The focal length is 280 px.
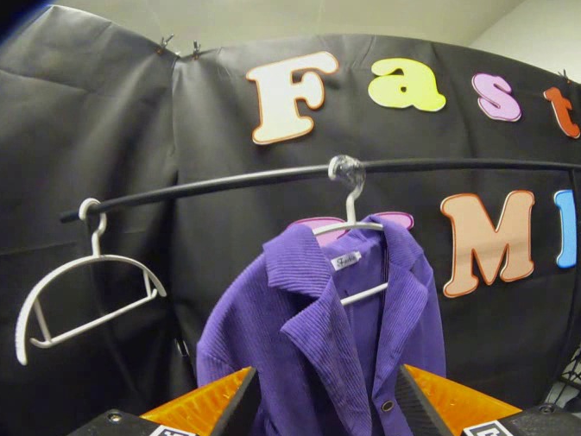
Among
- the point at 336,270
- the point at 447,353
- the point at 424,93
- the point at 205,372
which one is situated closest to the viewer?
the point at 205,372

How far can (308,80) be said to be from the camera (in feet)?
2.326

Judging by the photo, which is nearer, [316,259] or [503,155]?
[316,259]

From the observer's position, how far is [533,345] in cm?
50.8

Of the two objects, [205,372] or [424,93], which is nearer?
[205,372]

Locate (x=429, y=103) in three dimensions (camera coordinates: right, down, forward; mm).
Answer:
(380, -387, 657)

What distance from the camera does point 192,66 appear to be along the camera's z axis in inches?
31.92

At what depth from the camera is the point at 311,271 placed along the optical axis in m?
0.221

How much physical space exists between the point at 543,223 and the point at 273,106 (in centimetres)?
87.9

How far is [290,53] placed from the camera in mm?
756

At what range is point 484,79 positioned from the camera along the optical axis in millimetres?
625

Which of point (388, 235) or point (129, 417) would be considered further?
point (388, 235)

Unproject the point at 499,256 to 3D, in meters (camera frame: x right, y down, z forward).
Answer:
(0.553, 0.104, 0.575)

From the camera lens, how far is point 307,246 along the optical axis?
9.41 inches

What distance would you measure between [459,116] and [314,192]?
50.3 centimetres

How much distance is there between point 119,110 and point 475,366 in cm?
124.4

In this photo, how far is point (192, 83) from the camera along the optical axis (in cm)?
79.2

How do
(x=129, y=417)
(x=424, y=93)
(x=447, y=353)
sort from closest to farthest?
1. (x=129, y=417)
2. (x=447, y=353)
3. (x=424, y=93)

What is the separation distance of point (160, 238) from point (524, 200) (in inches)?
38.87

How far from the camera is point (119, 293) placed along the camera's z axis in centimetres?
49.1

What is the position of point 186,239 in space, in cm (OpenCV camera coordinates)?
(-27.5, 5.9, 69.3)

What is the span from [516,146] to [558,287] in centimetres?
52.9
